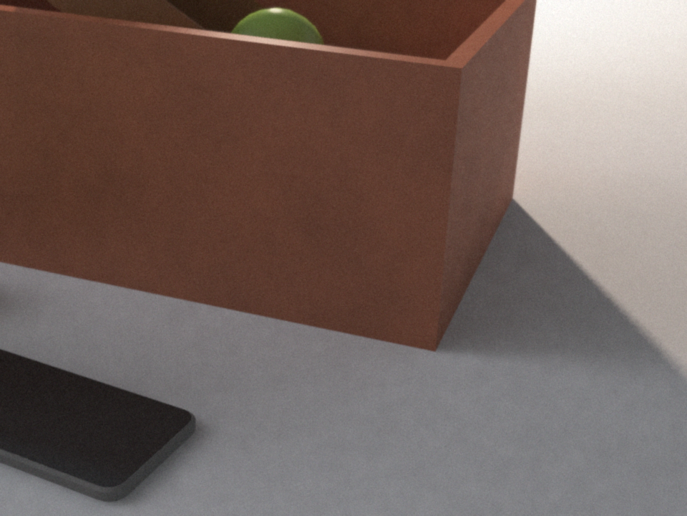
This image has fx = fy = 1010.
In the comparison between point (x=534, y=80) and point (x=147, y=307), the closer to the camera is point (x=147, y=307).
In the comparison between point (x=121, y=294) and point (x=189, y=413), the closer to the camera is point (x=189, y=413).
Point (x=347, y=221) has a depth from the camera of 57.7 cm.
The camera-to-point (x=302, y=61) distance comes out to 54.7 cm.
